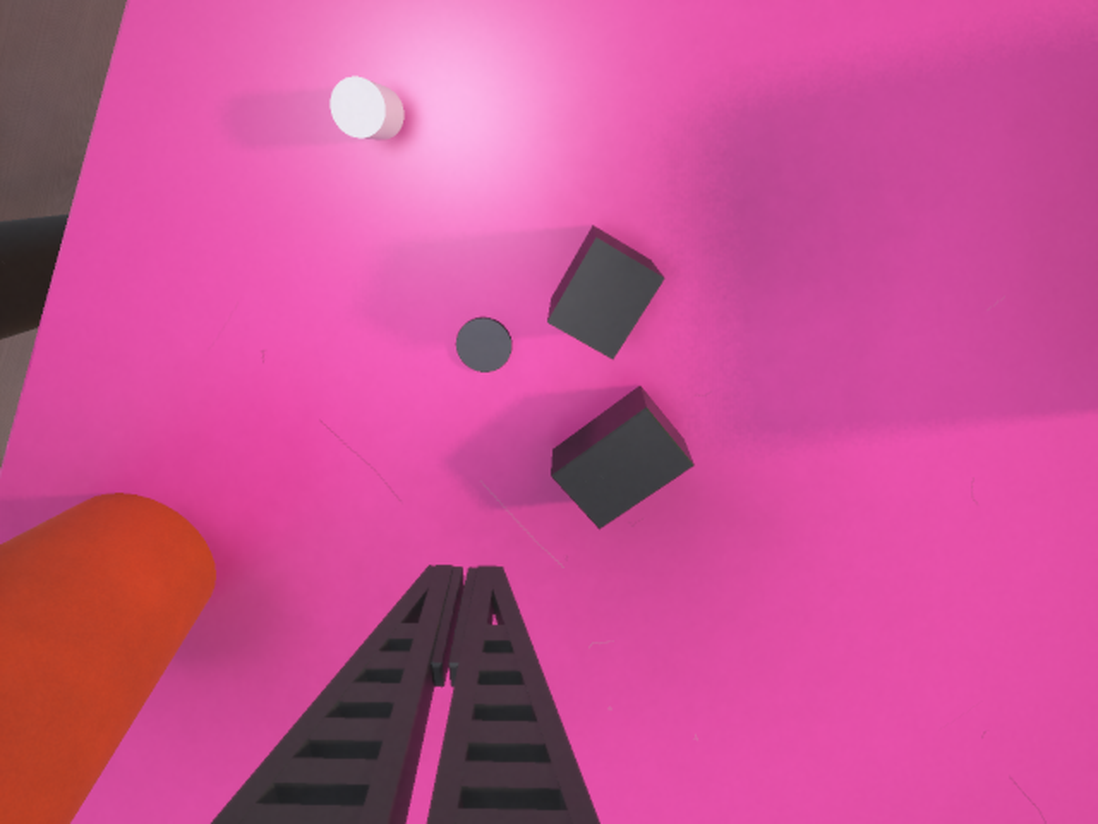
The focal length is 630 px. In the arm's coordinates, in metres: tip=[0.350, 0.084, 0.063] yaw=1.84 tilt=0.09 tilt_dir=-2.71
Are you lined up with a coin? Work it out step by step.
Coin: pixel (484, 344)
Where the gripper would land: (515, 387)
Gap right in the picture: about -0.009 m
Gap up in the picture: about 0.015 m
Picture right, in the arm's axes = (cos(yaw), sin(yaw)) = (cos(1.84), sin(1.84)) = (-0.266, 0.964)
Picture up, in the arm's axes = (-sin(yaw), cos(yaw)) = (-0.964, -0.266)
Move = gap right * picture right + gap up * picture up = -0.009 * (-0.266, 0.964) + 0.015 * (-0.964, -0.266) = (-0.012, -0.013) m
Goal = tip + move = (0.350, 0.084) + (-0.012, -0.013) = (0.338, 0.071) m
Length of the move = sqrt((-0.012)^2 + (-0.013)^2) = 0.018 m
Lined up (within 0.02 m)? 0.018 < 0.02, so yes
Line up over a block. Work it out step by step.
Block: pixel (620, 459)
Where the gripper would land: (515, 387)
Gap right in the picture: about 0.034 m
Gap up in the picture: about -0.016 m
Picture right, in the arm's axes = (cos(yaw), sin(yaw)) = (cos(1.84), sin(1.84)) = (-0.266, 0.964)
Picture up, in the arm's axes = (-sin(yaw), cos(yaw)) = (-0.964, -0.266)
Move = gap right * picture right + gap up * picture up = 0.034 * (-0.266, 0.964) + (-0.016) * (-0.964, -0.266) = (0.006, 0.037) m
Goal = tip + move = (0.350, 0.084) + (0.006, 0.037) = (0.356, 0.121) m
Length of the move = sqrt(0.006^2 + 0.037^2) = 0.037 m
Lined up before moving (within 0.02 m)? 0.037 >= 0.02, so no
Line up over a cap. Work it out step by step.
Cap: pixel (366, 109)
Where the gripper would land: (515, 387)
Gap right in the picture: about -0.035 m
Gap up in the picture: about 0.083 m
Picture right, in the arm's axes = (cos(yaw), sin(yaw)) = (cos(1.84), sin(1.84)) = (-0.266, 0.964)
Picture up, in the arm's axes = (-sin(yaw), cos(yaw)) = (-0.964, -0.266)
Move = gap right * picture right + gap up * picture up = -0.035 * (-0.266, 0.964) + 0.083 * (-0.964, -0.266) = (-0.071, -0.056) m
Goal = tip + move = (0.350, 0.084) + (-0.071, -0.056) = (0.279, 0.028) m
Length of the move = sqrt((-0.071)^2 + (-0.056)^2) = 0.090 m
Lined up before moving (within 0.02 m)? 0.090 >= 0.02, so no
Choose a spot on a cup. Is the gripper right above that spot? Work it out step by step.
Cup: pixel (88, 641)
Where the gripper would land: (515, 387)
Gap right in the picture: about -0.115 m
Gap up in the picture: about -0.053 m
Picture right, in the arm's axes = (cos(yaw), sin(yaw)) = (cos(1.84), sin(1.84)) = (-0.266, 0.964)
Picture up, in the arm's axes = (-sin(yaw), cos(yaw)) = (-0.964, -0.266)
Move = gap right * picture right + gap up * picture up = -0.115 * (-0.266, 0.964) + (-0.053) * (-0.964, -0.266) = (0.082, -0.097) m
Goal = tip + move = (0.350, 0.084) + (0.082, -0.097) = (0.432, -0.013) m
Length of the move = sqrt(0.082^2 + (-0.097)^2) = 0.127 m
Lined up (within 0.02 m)? 0.127 >= 0.02, so no
